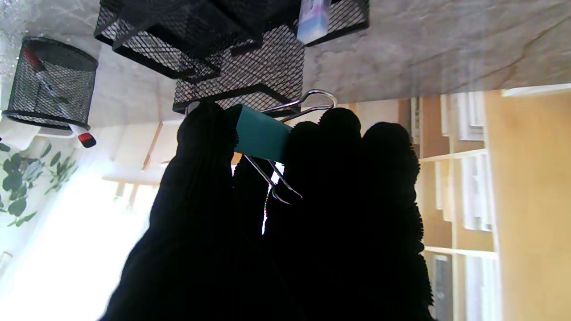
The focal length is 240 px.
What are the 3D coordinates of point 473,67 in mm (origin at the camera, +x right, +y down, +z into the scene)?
(229, -113, 284)

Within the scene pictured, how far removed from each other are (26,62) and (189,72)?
0.840ft

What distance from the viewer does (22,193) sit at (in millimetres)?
809

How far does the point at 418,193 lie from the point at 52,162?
1.094 m

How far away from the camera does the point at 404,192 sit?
0.326 feet

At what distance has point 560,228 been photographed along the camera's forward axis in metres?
0.264

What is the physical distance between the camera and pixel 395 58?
27.9 cm

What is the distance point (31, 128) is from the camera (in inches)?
33.47

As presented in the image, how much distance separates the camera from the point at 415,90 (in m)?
0.355

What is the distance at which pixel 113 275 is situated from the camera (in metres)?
0.570

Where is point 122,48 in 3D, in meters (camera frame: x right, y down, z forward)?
(-0.116, -0.085, 0.178)

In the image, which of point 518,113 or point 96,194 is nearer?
point 518,113

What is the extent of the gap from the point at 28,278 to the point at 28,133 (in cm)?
49.9

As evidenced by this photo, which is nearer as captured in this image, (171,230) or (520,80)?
(171,230)

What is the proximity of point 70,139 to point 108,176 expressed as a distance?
11.75 inches

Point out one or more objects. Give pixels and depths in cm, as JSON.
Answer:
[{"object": "teal binder clip", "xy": [259, 134], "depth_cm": 12.5}]

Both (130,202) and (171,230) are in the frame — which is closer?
(171,230)

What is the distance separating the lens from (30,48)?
0.969ft
